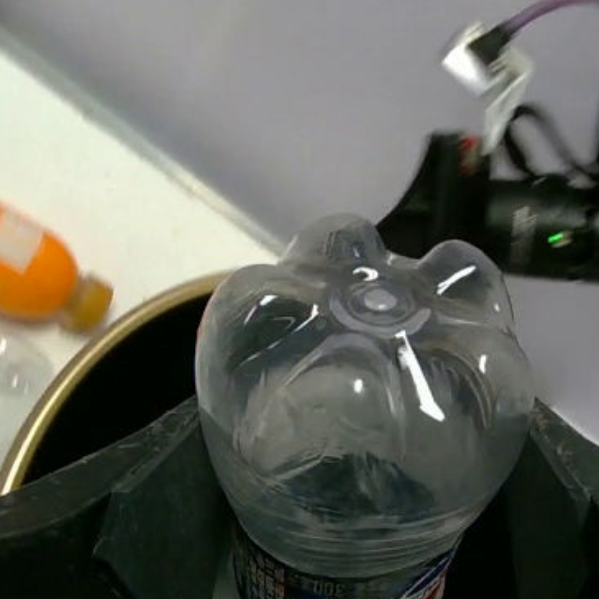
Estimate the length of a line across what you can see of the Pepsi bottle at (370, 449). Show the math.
Real size ≈ 5.7 cm
Edges: (218, 478), (529, 419)
Size in pixels = √((529 − 218)² + (478 − 419)²) = 317 px
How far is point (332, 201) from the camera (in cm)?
63.1
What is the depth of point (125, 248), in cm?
52.5
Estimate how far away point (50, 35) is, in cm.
58.9
